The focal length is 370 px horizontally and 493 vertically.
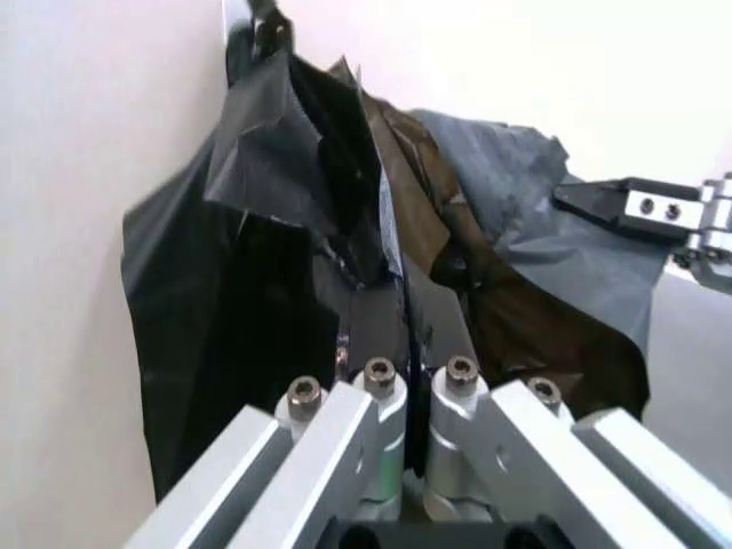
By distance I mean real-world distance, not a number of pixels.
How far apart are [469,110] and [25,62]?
51.1 centimetres

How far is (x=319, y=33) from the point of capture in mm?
414

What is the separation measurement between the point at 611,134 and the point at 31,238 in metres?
0.80

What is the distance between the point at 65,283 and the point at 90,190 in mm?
72

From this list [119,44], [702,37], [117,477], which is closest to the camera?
[119,44]

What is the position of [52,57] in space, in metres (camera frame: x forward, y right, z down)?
(0.305, -0.263, -0.140)

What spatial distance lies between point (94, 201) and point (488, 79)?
526mm

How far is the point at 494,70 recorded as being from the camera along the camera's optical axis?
0.56 meters

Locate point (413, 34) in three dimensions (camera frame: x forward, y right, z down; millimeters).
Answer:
(476, 63, -238)

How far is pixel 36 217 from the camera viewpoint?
325 mm

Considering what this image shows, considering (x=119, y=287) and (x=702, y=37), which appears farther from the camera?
(x=702, y=37)

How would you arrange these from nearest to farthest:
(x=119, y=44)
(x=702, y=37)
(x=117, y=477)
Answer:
(x=119, y=44) → (x=117, y=477) → (x=702, y=37)

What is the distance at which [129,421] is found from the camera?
0.41m

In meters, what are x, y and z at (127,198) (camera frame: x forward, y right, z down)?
(0.358, -0.233, -0.060)

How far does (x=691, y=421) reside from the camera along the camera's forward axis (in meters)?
0.55

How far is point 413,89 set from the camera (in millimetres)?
496

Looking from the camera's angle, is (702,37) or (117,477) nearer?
(117,477)

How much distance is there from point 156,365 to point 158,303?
47 millimetres

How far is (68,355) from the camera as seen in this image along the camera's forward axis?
14.34 inches

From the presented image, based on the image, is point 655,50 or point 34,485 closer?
point 34,485

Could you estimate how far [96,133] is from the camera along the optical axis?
1.091 feet

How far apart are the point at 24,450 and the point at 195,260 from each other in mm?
229

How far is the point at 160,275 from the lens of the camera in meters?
0.33
